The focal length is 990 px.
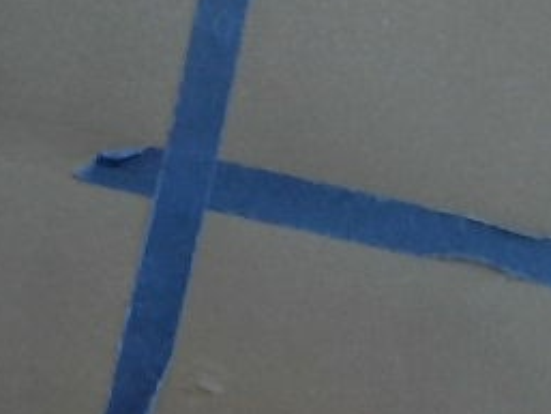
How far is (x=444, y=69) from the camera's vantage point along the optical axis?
0.200 meters

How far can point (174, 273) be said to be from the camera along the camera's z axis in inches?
7.29

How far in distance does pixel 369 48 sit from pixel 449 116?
20 mm

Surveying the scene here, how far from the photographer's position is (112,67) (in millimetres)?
187

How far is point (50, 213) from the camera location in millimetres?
182

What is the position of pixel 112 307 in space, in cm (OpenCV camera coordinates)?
(-3.0, 1.9, 18.2)

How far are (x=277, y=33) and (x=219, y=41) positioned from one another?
0.012 metres

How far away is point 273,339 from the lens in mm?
188

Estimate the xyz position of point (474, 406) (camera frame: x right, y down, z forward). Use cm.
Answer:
(3.6, 3.7, 19.4)

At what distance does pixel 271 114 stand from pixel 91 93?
35mm

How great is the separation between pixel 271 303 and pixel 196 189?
25mm

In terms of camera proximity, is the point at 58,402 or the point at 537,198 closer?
the point at 58,402

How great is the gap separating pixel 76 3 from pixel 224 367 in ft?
0.245

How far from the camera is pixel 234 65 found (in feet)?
0.628

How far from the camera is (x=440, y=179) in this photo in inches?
7.76

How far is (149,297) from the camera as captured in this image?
184mm

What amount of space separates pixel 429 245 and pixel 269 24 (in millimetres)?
52

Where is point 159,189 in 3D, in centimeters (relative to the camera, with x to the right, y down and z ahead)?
(-2.2, -0.3, 18.6)

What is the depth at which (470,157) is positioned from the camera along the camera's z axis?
199 millimetres
